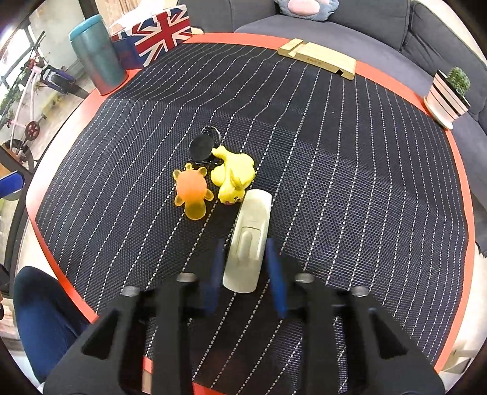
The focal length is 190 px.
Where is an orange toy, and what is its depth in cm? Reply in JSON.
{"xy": [192, 191], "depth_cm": 13.1}
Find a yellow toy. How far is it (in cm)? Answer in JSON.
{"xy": [233, 176], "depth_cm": 12.5}
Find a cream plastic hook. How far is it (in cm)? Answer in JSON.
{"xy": [250, 240], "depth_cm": 12.1}
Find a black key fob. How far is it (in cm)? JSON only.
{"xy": [201, 147], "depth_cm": 14.6}
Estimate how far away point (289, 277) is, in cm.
8.2
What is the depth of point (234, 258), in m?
0.117
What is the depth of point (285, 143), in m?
0.155
